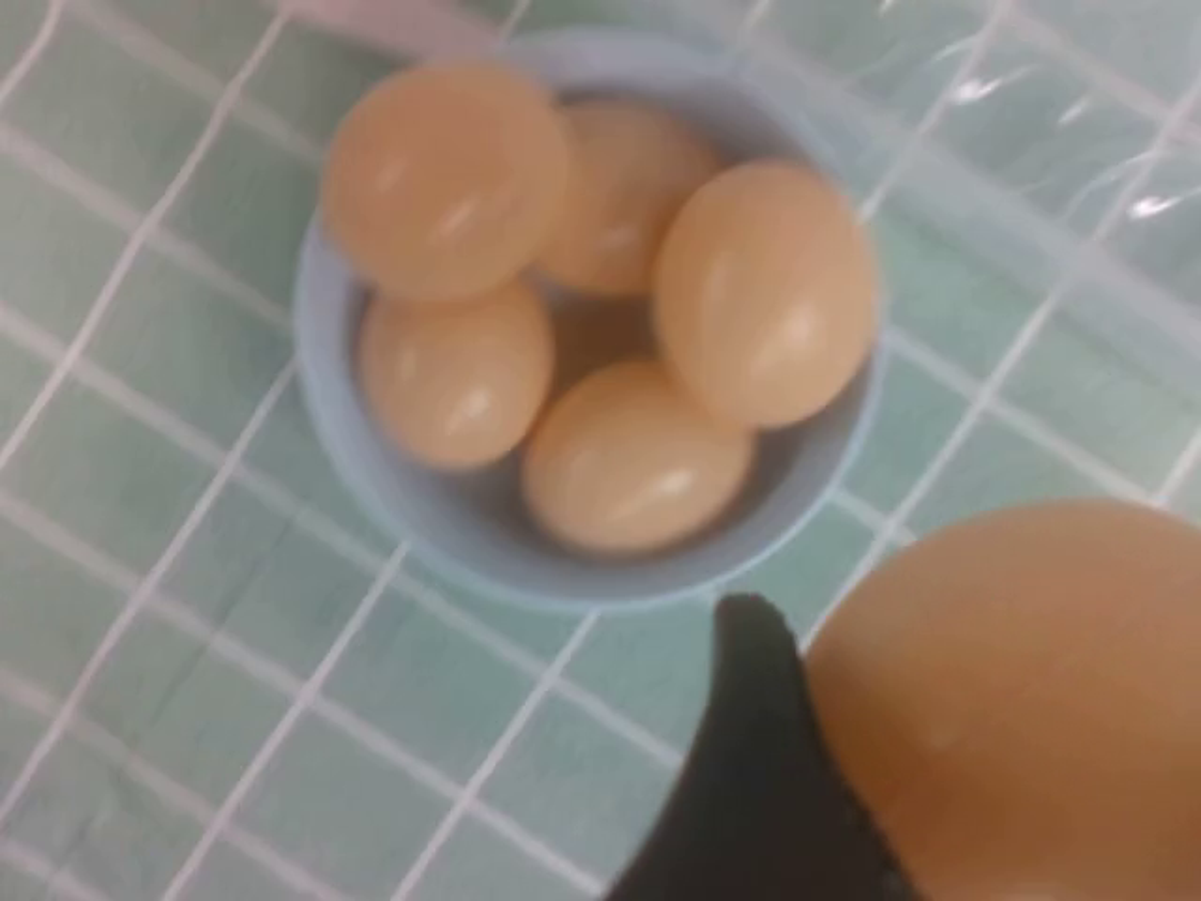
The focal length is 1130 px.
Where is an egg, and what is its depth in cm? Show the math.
Location: (764, 276)
Opposite edges: (693, 196), (839, 391)
Span in pixels = √((839 − 693)² + (391 − 196)²) = 244 px
Real span ≈ 4.8 cm
Depth = focal length × real span ÷ span in pixels = 1130 × 4.8 ÷ 244 = 22.2 cm
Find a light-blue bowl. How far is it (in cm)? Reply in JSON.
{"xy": [464, 524], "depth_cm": 25.5}
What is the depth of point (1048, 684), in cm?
9.6
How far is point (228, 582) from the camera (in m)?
0.286
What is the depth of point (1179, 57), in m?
0.267
